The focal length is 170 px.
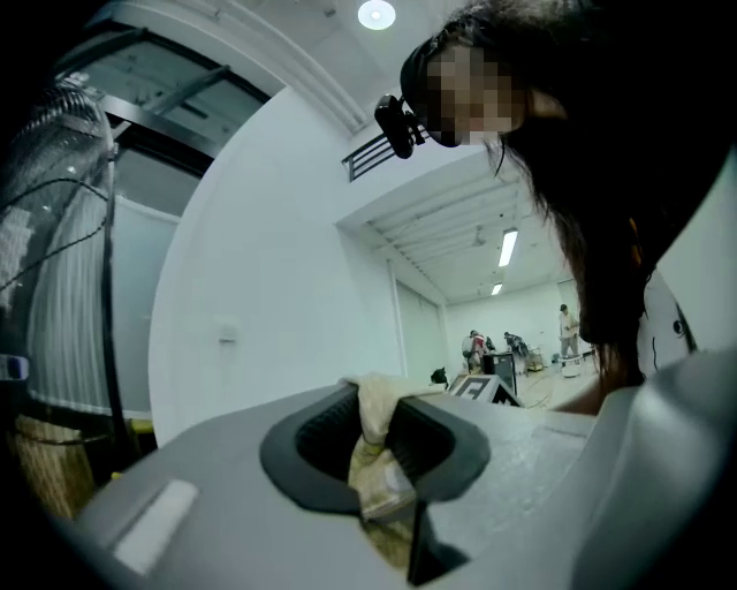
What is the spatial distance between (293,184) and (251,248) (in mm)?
759

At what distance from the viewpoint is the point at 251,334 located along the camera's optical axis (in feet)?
2.674

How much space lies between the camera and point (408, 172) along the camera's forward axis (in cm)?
125.6

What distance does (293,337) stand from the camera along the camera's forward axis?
3.365ft

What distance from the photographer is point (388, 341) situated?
2.014 meters

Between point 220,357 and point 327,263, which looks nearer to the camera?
point 220,357

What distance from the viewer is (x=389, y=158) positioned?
1.397 meters

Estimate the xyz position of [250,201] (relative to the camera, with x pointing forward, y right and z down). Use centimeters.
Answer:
(92.2, -78.9, -64.4)

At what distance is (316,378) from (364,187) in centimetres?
169.7

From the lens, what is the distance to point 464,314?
5.152 meters

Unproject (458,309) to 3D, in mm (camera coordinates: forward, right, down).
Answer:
(5300, 2894, 356)

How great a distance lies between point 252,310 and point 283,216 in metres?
0.737

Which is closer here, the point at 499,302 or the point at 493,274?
the point at 493,274

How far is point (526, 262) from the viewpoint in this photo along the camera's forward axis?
312.9cm

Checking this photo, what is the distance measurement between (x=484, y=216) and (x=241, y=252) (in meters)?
2.589

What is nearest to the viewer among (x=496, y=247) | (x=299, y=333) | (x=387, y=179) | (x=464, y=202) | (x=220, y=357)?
(x=220, y=357)

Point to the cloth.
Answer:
(374,462)

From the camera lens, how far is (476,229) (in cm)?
219.4
